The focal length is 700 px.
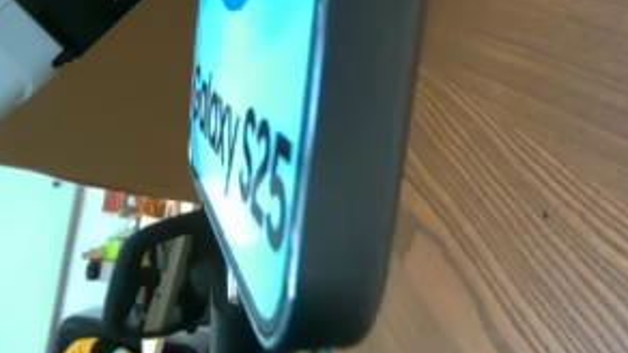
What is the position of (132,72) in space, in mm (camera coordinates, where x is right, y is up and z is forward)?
(-204, 117, 765)

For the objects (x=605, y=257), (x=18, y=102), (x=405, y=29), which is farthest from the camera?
(x=605, y=257)

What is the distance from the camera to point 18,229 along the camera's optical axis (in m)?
2.203

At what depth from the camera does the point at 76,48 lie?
0.238 m

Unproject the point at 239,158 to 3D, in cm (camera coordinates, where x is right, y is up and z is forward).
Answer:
(-0.7, 0.2, 6.8)

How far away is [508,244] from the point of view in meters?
0.468

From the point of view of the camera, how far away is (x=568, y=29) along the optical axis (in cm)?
44.8

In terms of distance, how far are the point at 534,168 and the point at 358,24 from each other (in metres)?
0.431

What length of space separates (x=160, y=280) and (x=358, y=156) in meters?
1.992

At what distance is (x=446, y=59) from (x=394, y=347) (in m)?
0.238

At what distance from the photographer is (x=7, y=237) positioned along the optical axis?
2.206 metres

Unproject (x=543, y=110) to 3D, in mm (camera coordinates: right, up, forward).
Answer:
(143, 41, 459)

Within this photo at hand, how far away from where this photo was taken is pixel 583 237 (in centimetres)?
40.7

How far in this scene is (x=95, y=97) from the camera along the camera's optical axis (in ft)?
2.523

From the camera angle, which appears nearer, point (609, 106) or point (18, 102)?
point (18, 102)

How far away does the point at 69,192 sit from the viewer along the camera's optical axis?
86.67 inches

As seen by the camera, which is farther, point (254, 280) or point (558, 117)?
point (558, 117)

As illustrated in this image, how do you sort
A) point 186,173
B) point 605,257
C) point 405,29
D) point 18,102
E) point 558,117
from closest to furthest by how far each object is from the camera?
point 405,29 < point 18,102 < point 605,257 < point 558,117 < point 186,173

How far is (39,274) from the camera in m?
2.273

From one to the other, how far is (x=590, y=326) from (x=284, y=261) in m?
0.379

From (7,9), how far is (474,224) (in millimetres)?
363

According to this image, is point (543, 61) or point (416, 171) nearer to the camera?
point (543, 61)
